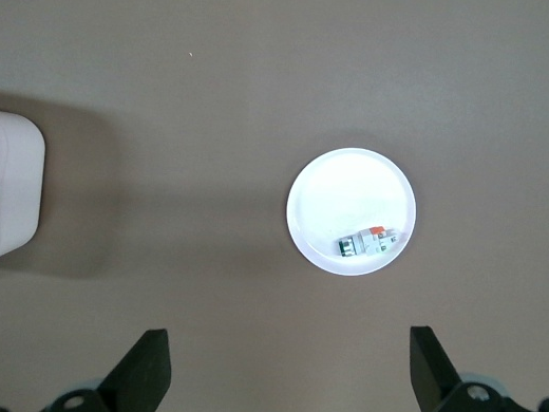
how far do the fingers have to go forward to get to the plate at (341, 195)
43.4 centimetres ahead.

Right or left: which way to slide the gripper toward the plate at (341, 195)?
For the plate at (341, 195), it's right.

